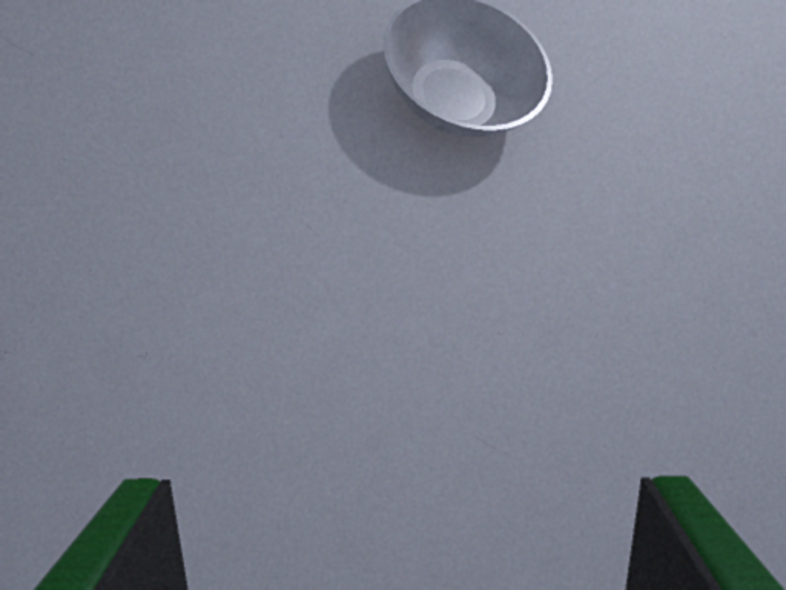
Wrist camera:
end effector to the bowl near (465, 66) axial (inches) = 16
the bowl near (465, 66) left or right of hand = right
the point at (13, 455) forward distance from tips along the tool axis (inches) = 7
jaw alignment to the point at (269, 85) (inches) = left: 4 / up: 2
